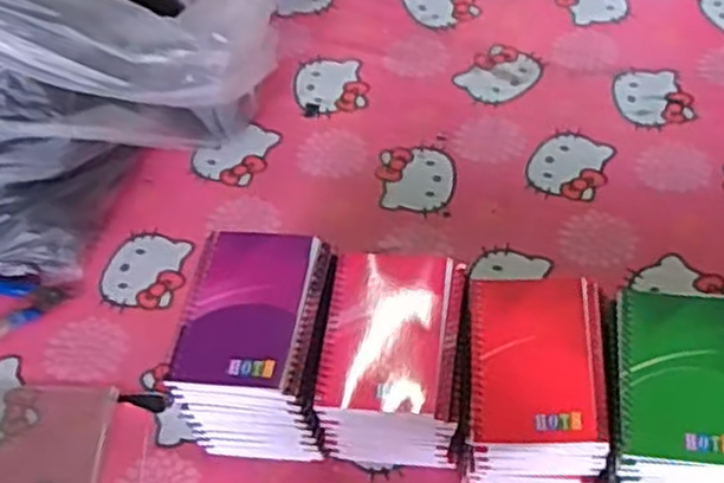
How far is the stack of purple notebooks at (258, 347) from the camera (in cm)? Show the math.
Opposite edges: (247, 233), (247, 460)
Real span ≈ 16.9 cm
Apparent span = 460 - 233 = 227 px
Focal length ≈ 860 px
Depth = focal length × real span / apparent span = 860 × 16.9 / 227 = 64.0 cm
